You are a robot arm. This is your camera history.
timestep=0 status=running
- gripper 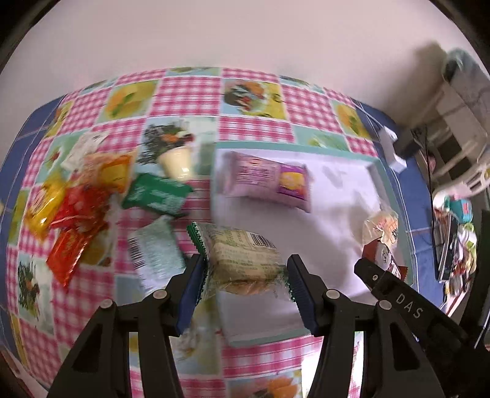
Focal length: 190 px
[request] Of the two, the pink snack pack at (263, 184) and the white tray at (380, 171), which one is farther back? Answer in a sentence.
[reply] For the pink snack pack at (263, 184) versus the white tray at (380, 171), the deeper object is the white tray.
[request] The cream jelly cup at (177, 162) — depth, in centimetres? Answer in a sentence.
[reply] In this image, the depth of the cream jelly cup at (177, 162) is roughly 20 centimeters.
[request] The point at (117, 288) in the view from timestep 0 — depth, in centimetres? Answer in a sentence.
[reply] The distance between the camera and the point at (117, 288) in the view from timestep 0 comes out to 16 centimeters.
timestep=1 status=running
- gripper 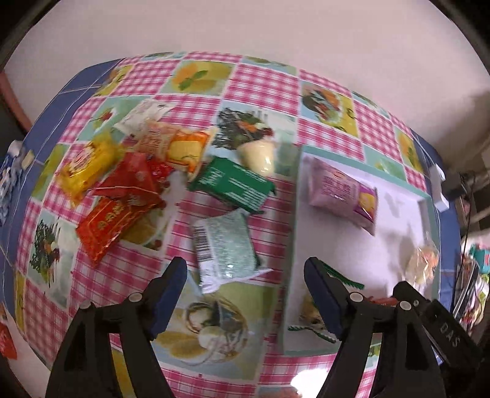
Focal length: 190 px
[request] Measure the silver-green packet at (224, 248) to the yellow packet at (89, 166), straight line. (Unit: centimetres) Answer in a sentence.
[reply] The segment joining the silver-green packet at (224, 248) and the yellow packet at (89, 166) has a length of 18 centimeters.
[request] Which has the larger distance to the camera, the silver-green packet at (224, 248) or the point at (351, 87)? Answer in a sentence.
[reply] Of the silver-green packet at (224, 248) and the point at (351, 87), the one sitting further away is the point at (351, 87).
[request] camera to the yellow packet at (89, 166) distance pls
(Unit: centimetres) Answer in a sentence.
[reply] The distance from the camera to the yellow packet at (89, 166) is 16 centimeters.
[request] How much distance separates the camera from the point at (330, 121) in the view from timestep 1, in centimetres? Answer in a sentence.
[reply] The z-distance from the camera to the point at (330, 121) in the view from timestep 1 is 27 centimeters.
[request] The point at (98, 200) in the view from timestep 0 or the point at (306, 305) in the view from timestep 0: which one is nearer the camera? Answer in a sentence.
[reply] Of the point at (98, 200) in the view from timestep 0 and the point at (306, 305) in the view from timestep 0, the camera is closer to the point at (306, 305) in the view from timestep 0.
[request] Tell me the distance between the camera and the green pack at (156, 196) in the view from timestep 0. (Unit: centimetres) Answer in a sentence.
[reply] The camera is separated from the green pack at (156, 196) in the view from timestep 0 by 19 centimeters.
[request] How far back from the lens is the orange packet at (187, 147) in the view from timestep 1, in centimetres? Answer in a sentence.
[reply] The range from the camera to the orange packet at (187, 147) in the view from timestep 1 is 18 centimeters.
